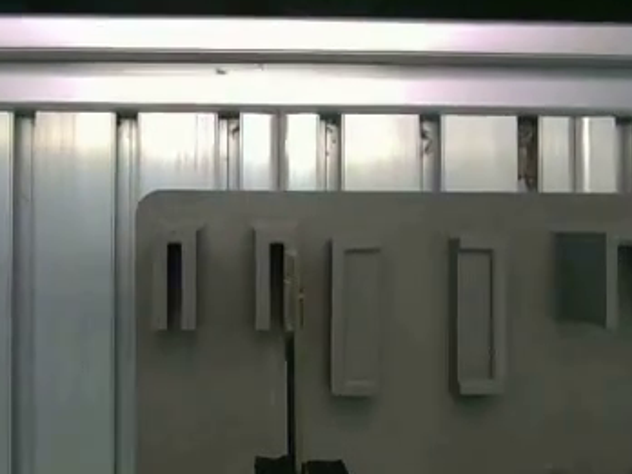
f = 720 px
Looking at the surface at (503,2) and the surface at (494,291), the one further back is the surface at (503,2).
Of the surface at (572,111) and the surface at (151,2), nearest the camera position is the surface at (572,111).
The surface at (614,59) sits 0.297 m from the camera.
